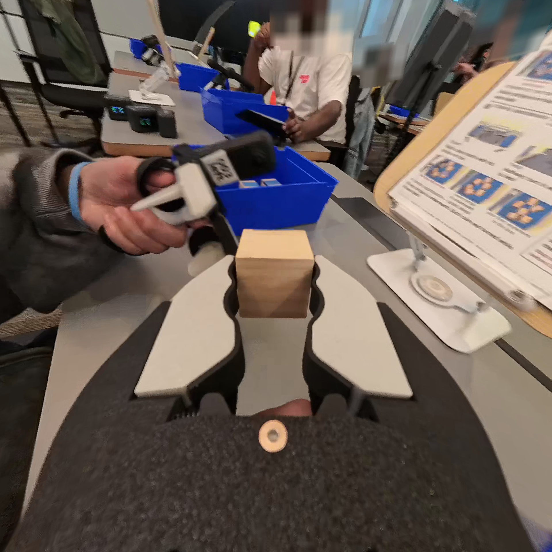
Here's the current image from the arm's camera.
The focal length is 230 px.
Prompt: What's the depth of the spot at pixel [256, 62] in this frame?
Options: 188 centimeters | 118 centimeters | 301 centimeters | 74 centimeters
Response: 118 centimeters

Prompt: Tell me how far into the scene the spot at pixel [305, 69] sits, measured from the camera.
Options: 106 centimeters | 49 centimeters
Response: 106 centimeters

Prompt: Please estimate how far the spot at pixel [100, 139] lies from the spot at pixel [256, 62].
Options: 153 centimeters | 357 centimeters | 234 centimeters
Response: 153 centimeters

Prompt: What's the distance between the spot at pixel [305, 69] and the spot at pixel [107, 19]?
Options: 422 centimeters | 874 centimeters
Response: 422 centimeters

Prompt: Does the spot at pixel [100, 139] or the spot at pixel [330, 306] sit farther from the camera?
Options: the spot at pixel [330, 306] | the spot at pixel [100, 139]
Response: the spot at pixel [100, 139]

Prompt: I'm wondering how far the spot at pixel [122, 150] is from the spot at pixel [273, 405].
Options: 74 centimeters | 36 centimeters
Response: 74 centimeters

